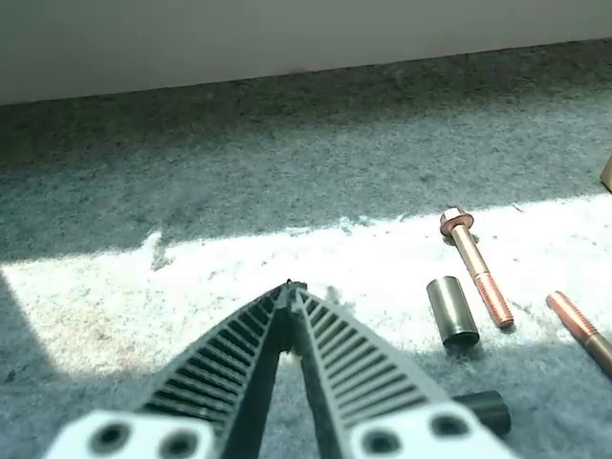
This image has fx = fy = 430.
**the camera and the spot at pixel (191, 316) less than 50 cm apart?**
Yes

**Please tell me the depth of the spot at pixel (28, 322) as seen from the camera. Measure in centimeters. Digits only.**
24.4

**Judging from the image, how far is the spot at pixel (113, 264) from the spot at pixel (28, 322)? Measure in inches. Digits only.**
2.1

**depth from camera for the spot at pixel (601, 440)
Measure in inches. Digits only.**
7.2

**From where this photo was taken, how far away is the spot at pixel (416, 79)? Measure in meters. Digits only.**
0.396

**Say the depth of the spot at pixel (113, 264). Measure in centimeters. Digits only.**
26.9

